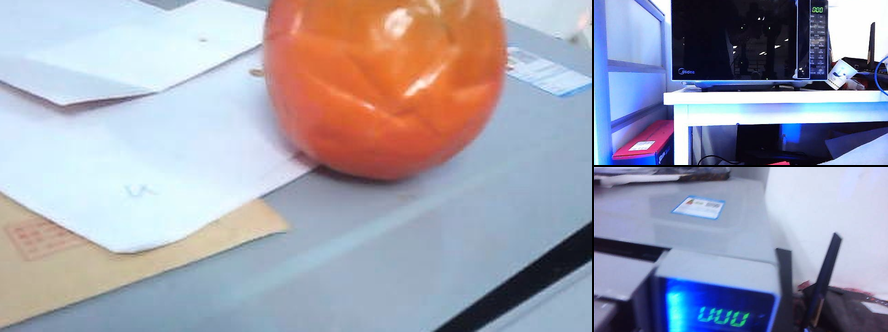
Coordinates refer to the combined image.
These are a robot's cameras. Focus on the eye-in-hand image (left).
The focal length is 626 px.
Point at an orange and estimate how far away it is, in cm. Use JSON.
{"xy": [386, 49], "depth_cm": 16.5}
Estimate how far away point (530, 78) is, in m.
0.313
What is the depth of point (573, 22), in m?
0.918
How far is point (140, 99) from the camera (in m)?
0.227
